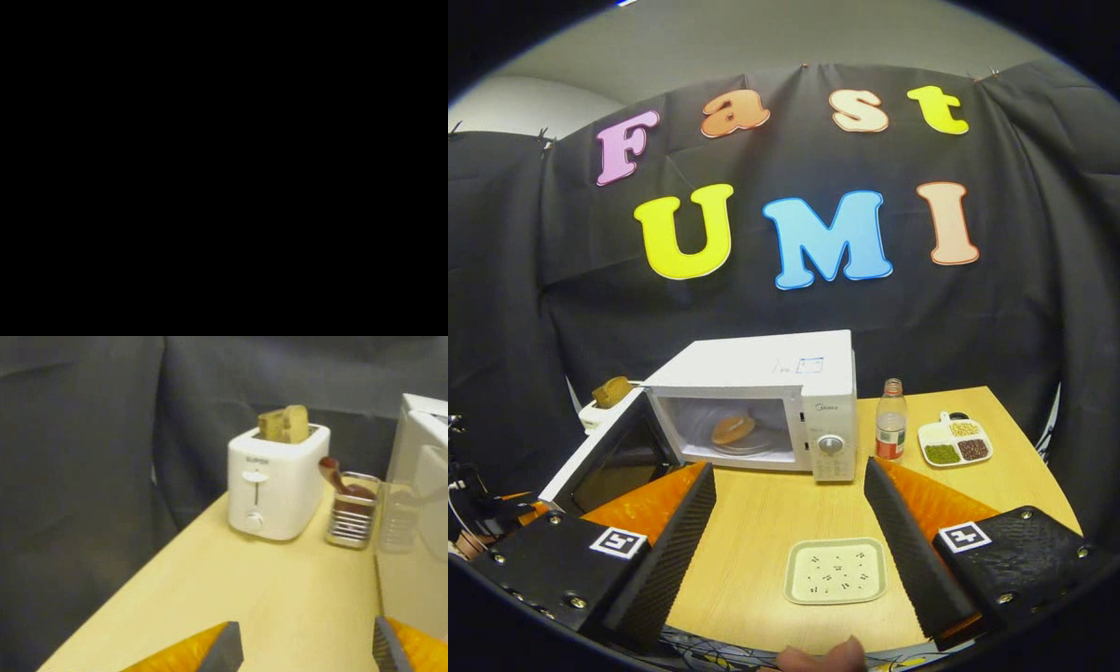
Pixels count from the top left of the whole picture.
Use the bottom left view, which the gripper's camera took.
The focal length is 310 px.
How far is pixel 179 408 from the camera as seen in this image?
2.839 feet

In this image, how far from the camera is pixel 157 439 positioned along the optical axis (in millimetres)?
931

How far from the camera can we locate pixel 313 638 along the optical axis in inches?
13.14

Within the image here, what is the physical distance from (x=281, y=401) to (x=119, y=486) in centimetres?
52.1

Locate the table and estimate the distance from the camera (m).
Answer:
(290, 607), 0.384 m

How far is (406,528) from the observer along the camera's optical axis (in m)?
0.300

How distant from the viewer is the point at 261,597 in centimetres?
40.4

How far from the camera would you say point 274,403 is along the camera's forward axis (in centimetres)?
78.2

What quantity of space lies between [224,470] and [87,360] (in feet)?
1.771

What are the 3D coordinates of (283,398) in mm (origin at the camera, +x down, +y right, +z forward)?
(-325, 148, 770)

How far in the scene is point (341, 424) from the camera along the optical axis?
753 millimetres

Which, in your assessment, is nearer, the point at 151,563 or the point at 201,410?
the point at 151,563

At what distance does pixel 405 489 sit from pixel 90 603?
84.9 centimetres

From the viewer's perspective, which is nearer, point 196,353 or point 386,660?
point 386,660

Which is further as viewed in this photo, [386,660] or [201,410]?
[201,410]

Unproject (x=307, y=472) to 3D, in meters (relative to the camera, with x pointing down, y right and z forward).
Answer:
(-0.058, 0.129, 0.464)

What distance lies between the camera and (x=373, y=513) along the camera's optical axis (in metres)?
0.445

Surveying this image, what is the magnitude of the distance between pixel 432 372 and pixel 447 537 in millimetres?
713
